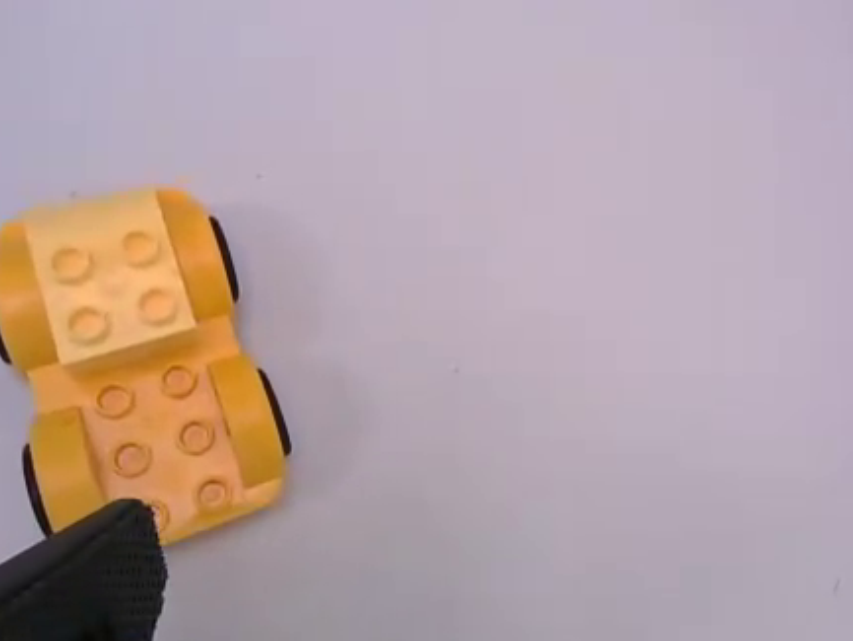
**Question:** Along the line the hand is pointing, how far ahead of the fingertips does the lighter yellow block located at 111,277 lie?
**Answer:** 9.9 centimeters forward.

**Question:** State whether the lighter yellow block located at 111,277 appears left or right of the gripper.
**Answer:** Left.

